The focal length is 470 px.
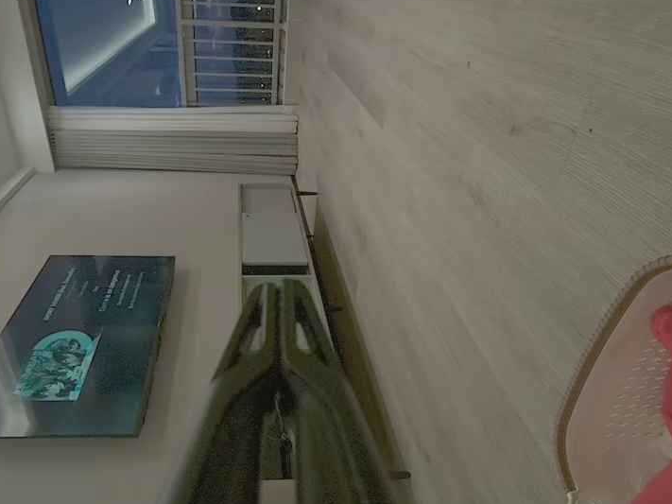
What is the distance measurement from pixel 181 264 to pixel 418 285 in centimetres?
181.5

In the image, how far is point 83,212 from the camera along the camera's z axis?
327.3 cm

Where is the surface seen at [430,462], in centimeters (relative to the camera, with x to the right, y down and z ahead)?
(25.4, 58.0, 138.3)

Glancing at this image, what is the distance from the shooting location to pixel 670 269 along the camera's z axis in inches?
17.10

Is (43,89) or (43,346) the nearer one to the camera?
(43,346)

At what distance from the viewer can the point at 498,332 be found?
1.01m

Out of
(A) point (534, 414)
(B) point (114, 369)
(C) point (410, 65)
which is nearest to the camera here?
(A) point (534, 414)

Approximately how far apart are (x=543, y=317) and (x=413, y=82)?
84.8 centimetres

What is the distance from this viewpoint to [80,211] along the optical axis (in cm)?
326.9

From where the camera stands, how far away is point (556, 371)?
2.750 feet

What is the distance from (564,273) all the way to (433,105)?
0.66m

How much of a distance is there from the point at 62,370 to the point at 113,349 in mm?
219

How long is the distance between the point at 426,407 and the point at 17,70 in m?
3.90

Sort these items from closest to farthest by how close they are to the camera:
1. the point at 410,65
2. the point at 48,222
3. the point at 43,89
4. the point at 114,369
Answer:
1. the point at 410,65
2. the point at 114,369
3. the point at 48,222
4. the point at 43,89

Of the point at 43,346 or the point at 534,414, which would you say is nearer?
the point at 534,414

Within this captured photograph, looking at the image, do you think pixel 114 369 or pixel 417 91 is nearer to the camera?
pixel 417 91

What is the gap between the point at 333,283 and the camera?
2.66 meters

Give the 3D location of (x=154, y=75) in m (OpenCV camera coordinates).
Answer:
(-1.606, -1.568, 3.944)

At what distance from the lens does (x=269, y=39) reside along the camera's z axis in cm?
401.0

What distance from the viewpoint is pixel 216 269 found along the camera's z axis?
280.2 centimetres

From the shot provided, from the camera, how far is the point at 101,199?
3452 mm

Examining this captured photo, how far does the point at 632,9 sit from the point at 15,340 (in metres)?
2.42

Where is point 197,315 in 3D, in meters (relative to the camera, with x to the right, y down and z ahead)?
(-0.726, 0.336, 2.428)
